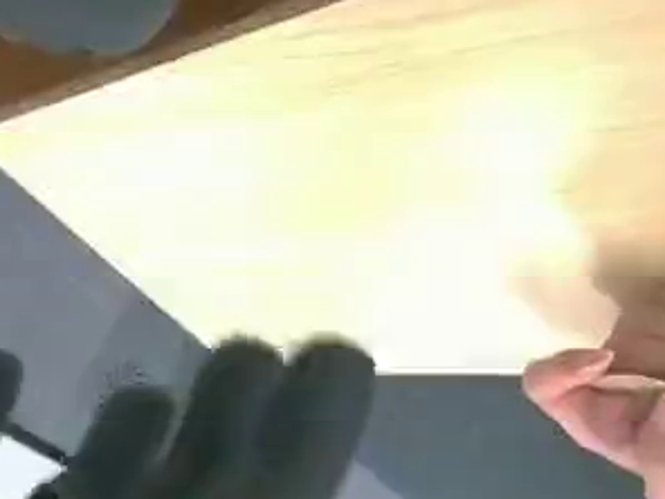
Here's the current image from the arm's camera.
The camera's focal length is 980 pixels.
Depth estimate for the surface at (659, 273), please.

18.2 inches

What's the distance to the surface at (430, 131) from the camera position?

15.7 inches

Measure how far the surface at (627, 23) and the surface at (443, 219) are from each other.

5.6 inches

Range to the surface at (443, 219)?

18.0 inches

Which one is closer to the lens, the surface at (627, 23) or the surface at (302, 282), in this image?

The surface at (627, 23)

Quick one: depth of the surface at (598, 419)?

17.4 inches

